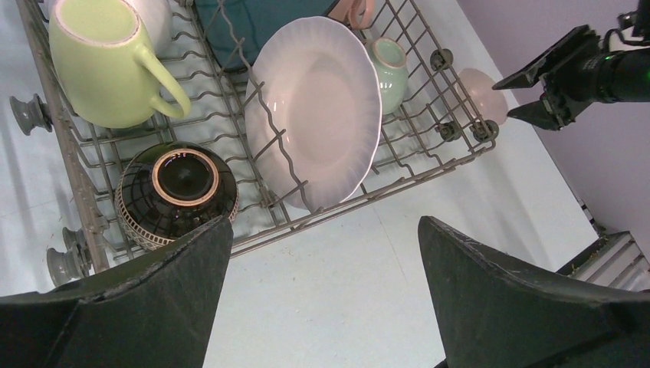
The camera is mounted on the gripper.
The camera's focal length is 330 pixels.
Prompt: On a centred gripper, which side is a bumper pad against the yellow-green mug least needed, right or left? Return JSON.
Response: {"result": "right"}

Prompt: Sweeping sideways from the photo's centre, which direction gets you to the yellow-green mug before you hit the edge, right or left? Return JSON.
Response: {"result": "left"}

